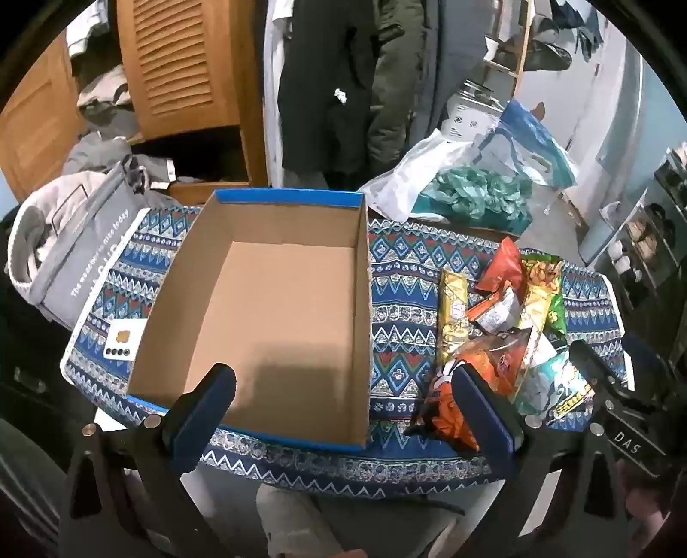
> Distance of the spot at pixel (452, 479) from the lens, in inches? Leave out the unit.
8.9
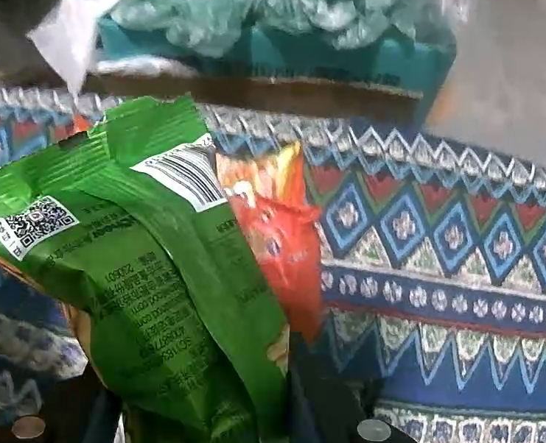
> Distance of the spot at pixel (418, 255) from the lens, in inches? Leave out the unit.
10.5
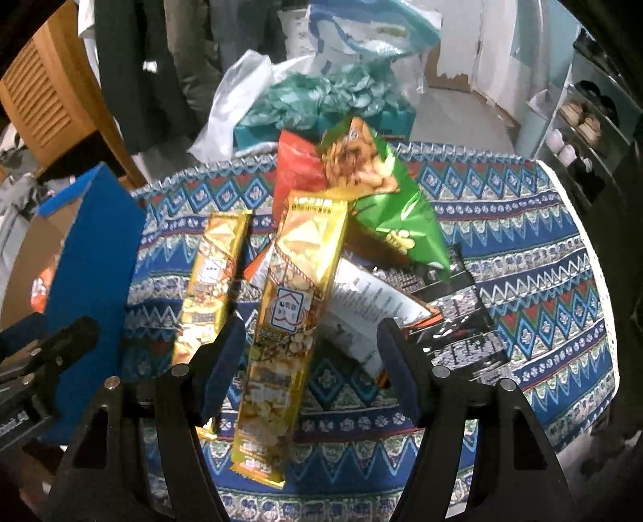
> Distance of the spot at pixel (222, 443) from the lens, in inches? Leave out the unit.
6.1
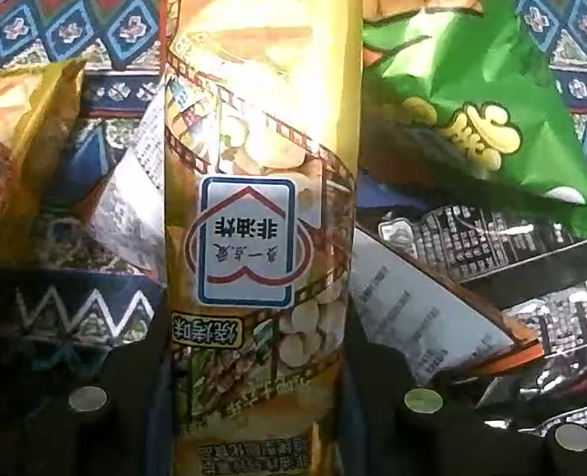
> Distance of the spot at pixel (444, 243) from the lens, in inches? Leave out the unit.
7.0
